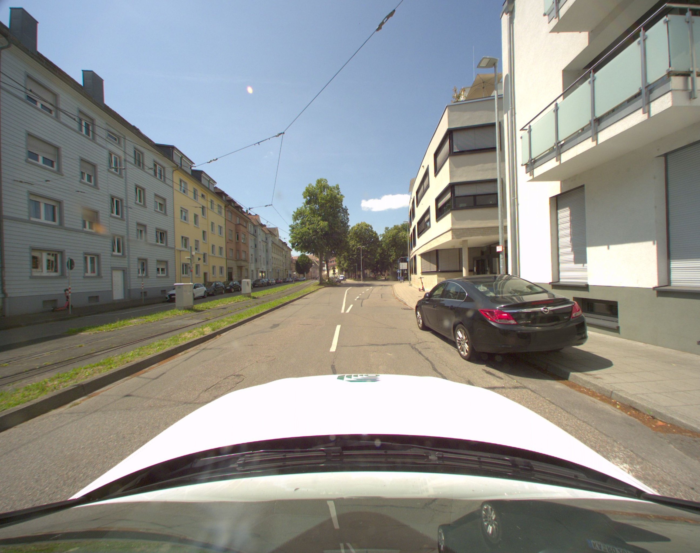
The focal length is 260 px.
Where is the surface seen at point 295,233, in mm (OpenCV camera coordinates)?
(-8976, -6249, 39643)

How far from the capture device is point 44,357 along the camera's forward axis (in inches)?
222

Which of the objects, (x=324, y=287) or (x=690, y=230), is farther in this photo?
(x=324, y=287)

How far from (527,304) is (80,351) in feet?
30.5

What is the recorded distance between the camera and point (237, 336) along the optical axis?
24.2 ft

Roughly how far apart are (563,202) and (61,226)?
24415 millimetres

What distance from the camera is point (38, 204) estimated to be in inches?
575

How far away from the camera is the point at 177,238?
27.8 meters

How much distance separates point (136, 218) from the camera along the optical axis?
2180cm

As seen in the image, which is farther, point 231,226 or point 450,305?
point 231,226

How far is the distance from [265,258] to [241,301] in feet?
176

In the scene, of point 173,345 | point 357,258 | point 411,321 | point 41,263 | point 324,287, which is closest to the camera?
point 173,345

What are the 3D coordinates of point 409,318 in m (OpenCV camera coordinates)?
(1.91, 1.53, 9.25)

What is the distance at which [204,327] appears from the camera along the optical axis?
8.33 m

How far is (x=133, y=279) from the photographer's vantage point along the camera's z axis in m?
21.1

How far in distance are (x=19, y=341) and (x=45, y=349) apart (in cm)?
192

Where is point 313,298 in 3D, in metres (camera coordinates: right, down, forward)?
(-3.19, 1.81, 20.39)

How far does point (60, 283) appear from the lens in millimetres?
15292

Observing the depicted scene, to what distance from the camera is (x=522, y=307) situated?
4007mm

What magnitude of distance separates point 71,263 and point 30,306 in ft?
9.82

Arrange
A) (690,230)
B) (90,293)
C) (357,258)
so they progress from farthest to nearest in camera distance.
(357,258)
(90,293)
(690,230)

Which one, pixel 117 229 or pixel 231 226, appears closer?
pixel 117 229

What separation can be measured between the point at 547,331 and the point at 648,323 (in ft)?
9.56
